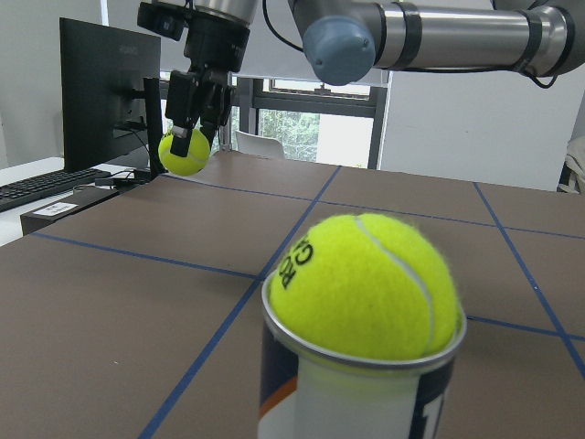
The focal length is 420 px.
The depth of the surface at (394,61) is 54.5 centimeters.
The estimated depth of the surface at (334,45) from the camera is 48.6 centimeters.
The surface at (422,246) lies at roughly 14.6 centimeters from the camera.
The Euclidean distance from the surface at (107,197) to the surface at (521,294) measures 88.3 centimeters.
